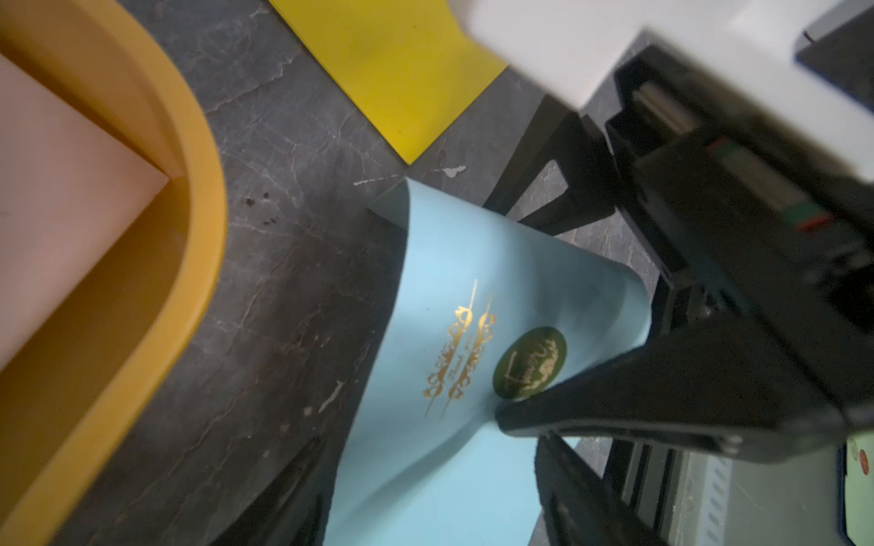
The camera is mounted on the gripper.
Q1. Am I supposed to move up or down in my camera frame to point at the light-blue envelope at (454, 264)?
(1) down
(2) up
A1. (2) up

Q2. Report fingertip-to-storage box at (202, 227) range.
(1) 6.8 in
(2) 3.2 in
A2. (2) 3.2 in

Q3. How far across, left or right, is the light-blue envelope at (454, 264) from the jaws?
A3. Right: 0.2 in.

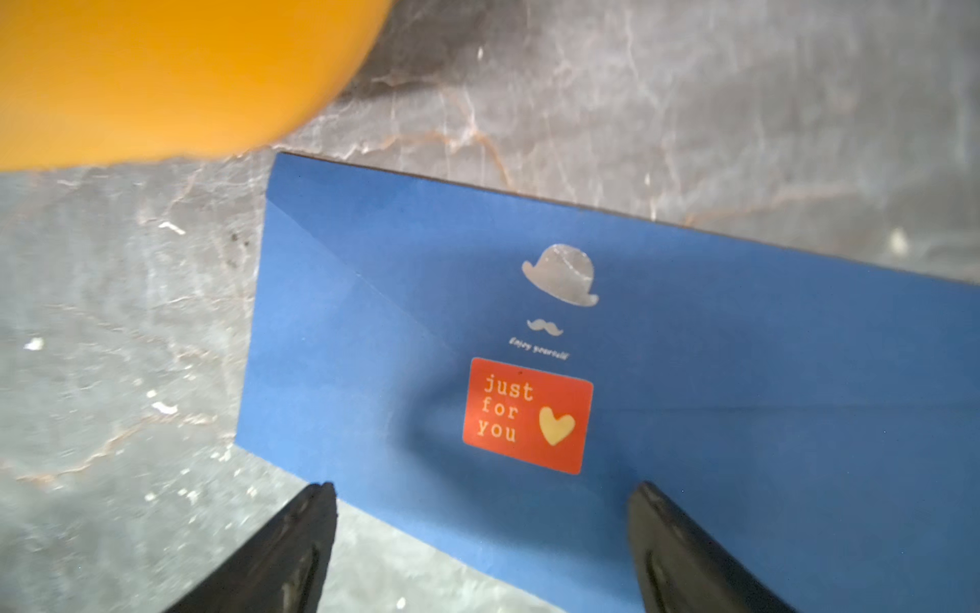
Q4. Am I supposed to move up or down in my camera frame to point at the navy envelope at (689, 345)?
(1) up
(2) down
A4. (1) up

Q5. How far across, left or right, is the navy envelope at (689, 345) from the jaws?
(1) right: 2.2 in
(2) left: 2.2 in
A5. (1) right: 2.2 in

